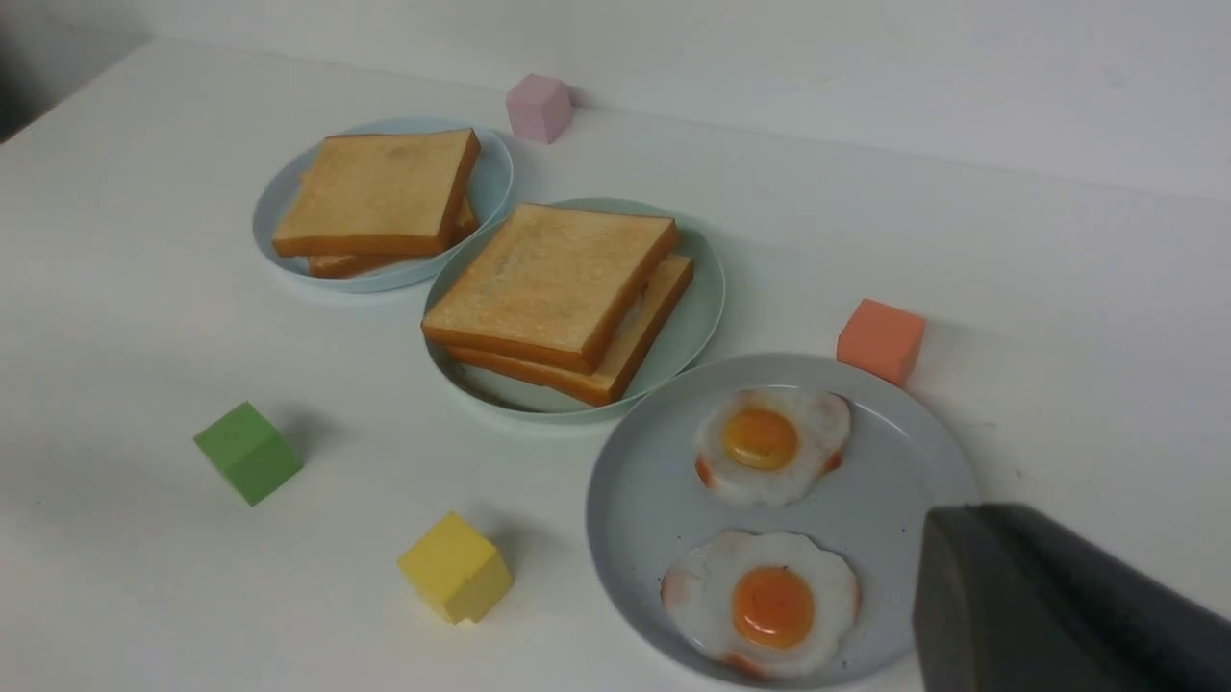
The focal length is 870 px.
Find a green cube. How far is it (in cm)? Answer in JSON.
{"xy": [245, 448], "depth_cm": 46.2}
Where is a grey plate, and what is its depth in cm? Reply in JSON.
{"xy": [656, 515], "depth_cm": 44.2}
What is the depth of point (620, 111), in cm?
69.7
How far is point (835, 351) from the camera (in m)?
0.503
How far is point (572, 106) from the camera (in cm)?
71.3
